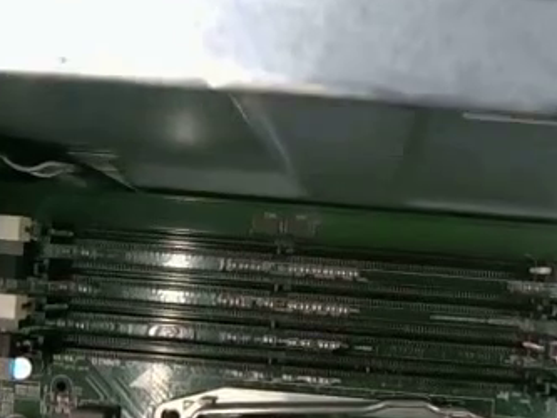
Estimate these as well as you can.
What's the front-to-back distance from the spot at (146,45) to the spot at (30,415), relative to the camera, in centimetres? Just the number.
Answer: 15.0
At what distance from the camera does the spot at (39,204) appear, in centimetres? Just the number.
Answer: 19.4
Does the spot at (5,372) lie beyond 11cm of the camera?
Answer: Yes
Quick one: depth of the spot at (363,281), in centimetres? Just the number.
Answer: 18.1
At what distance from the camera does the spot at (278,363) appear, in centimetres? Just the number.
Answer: 18.2
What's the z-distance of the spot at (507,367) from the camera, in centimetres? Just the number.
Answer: 17.4
